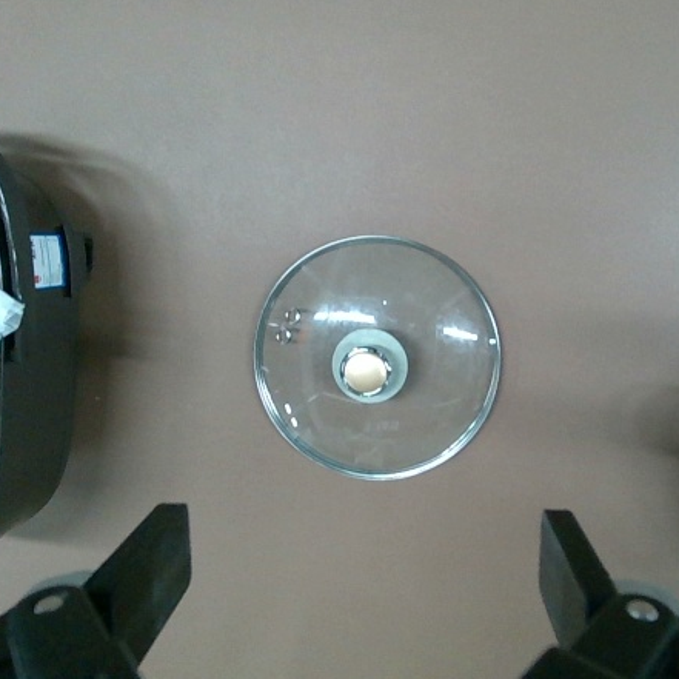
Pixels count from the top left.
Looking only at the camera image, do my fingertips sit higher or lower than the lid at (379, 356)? lower
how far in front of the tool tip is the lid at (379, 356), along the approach 36.4 cm
